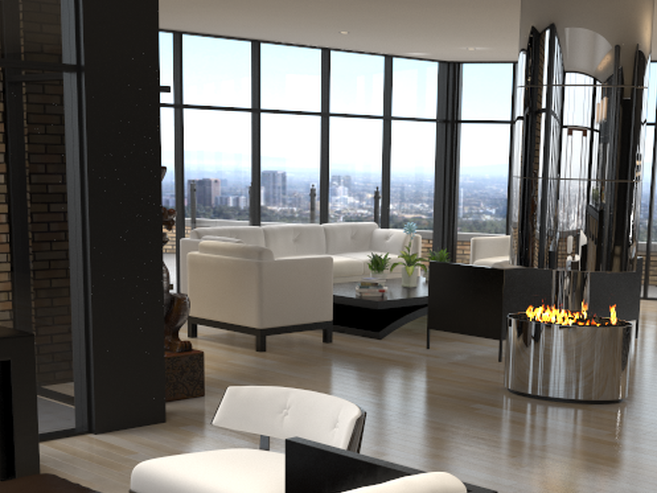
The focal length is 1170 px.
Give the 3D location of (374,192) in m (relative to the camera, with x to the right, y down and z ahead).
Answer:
(0.55, -0.62, 13.89)

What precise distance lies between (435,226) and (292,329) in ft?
17.0

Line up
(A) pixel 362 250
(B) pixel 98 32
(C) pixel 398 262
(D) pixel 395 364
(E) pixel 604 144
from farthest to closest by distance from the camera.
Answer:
1. (A) pixel 362 250
2. (C) pixel 398 262
3. (D) pixel 395 364
4. (E) pixel 604 144
5. (B) pixel 98 32

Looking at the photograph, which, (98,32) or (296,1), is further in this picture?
(296,1)

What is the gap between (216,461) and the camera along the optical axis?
440cm

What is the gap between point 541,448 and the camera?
6482mm

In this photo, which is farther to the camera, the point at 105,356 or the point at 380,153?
the point at 380,153

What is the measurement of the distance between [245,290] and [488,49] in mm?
4629

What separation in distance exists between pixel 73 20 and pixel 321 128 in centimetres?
682

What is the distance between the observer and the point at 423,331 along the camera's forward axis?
10.9 meters

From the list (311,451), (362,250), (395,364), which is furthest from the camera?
(362,250)

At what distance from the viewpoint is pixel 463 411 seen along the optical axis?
743cm

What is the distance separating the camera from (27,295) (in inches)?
256

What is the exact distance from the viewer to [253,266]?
31.5ft

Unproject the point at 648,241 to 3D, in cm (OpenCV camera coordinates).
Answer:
(376, -7, 1364)

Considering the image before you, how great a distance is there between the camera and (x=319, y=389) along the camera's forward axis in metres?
8.10

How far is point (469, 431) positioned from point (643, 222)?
7535 millimetres

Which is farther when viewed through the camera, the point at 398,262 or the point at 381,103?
the point at 381,103

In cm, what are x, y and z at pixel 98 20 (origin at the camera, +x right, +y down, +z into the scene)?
(-123, -120, 659)

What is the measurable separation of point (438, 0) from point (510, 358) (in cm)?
277

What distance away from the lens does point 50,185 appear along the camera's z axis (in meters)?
6.56

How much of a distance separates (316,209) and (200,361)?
18.6 feet

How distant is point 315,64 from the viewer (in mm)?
13127
